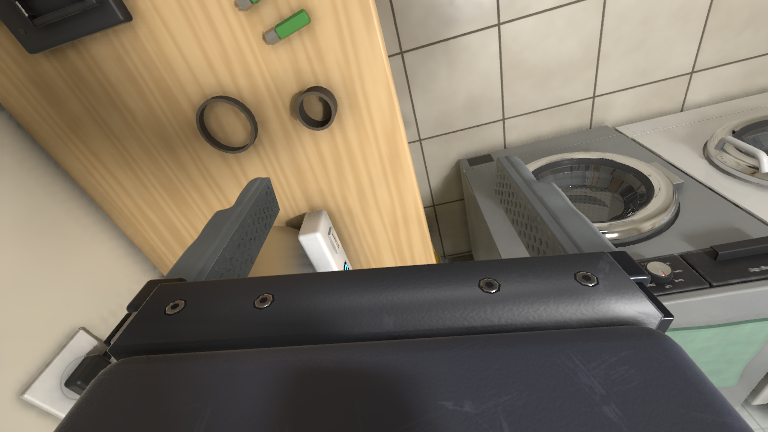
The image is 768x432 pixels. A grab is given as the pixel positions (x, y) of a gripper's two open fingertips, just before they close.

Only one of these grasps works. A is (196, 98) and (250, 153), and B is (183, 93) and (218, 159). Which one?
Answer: A

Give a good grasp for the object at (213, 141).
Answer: [[197, 93], [257, 151]]

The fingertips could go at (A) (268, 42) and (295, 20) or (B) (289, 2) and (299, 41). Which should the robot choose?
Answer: B

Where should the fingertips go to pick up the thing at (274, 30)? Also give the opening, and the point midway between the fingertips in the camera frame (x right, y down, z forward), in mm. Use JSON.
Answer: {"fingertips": [[278, 8], [298, 44]], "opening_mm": 36, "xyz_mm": [-98, -196, 334]}

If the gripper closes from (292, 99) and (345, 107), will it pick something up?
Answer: Yes

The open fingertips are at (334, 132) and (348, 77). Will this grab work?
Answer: No

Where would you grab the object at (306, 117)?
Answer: [[292, 90], [342, 120]]

